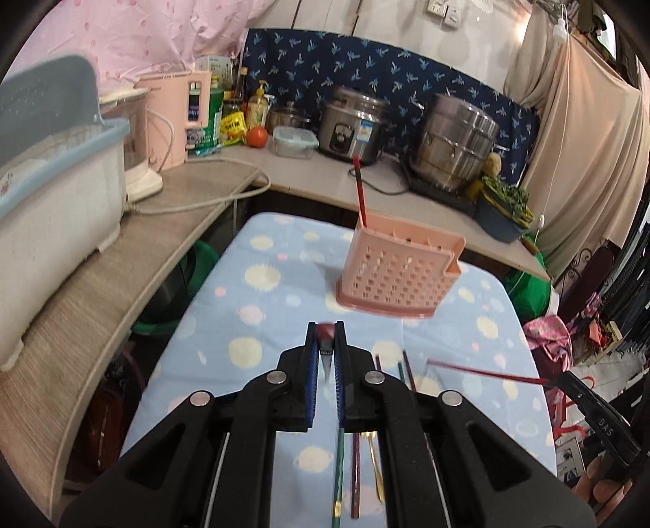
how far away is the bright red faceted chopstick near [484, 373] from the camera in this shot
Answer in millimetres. Close to 340 mm.
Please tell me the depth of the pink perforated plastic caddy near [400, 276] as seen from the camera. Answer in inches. The pink perforated plastic caddy near [400, 276] sits about 14.0 in away.
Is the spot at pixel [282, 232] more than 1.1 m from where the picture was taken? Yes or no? no
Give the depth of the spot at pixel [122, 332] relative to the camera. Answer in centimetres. 21.1 cm.
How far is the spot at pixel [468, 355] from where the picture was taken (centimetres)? About 36.3 cm from the camera.
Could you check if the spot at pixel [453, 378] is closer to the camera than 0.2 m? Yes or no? no
